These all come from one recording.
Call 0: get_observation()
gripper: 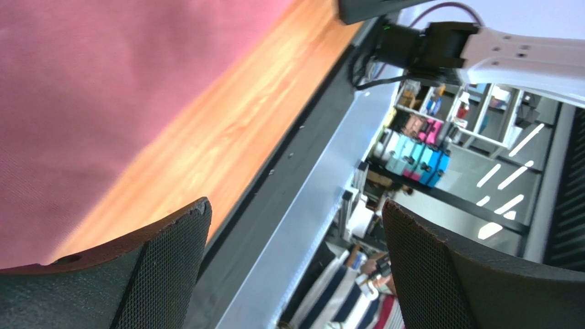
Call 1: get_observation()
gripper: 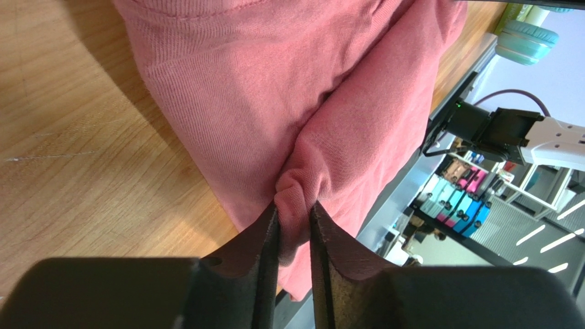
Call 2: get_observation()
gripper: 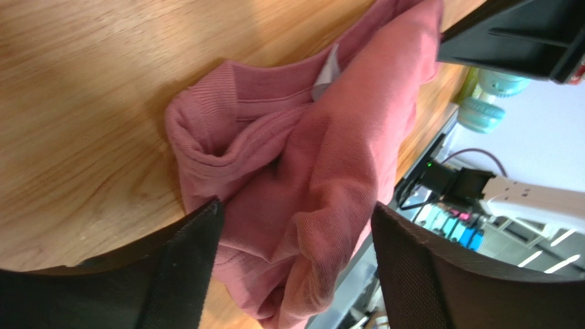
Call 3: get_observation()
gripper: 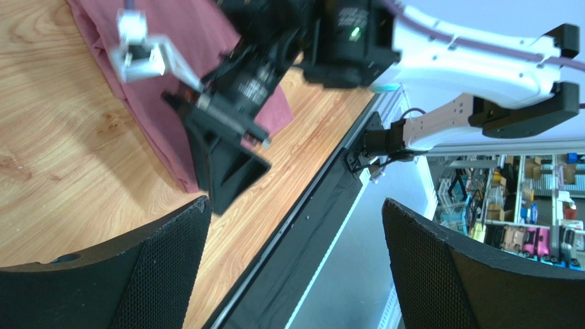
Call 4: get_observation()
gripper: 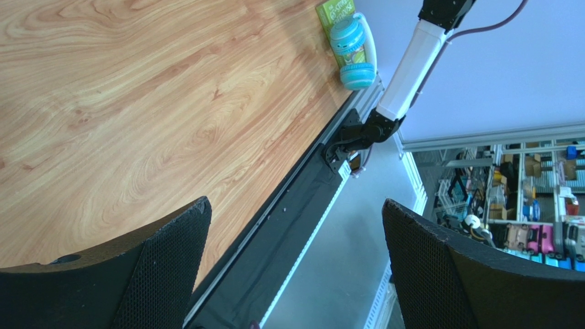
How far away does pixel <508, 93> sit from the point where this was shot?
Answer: 77.1 cm
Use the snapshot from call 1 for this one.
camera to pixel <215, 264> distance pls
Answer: 6.9 cm
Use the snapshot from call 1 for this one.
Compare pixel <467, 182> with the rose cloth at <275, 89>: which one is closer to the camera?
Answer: the rose cloth at <275, 89>
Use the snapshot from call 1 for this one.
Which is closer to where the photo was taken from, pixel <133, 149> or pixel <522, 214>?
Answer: pixel <133, 149>
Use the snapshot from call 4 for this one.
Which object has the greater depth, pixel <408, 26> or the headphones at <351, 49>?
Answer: pixel <408, 26>
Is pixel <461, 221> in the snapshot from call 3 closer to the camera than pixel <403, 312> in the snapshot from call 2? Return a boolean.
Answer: false
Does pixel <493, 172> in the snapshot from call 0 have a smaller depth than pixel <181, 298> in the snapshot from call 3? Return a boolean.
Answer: false
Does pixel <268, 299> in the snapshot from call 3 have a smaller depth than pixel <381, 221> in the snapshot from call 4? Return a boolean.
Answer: true
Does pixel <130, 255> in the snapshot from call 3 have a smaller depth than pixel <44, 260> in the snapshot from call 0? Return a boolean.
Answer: true
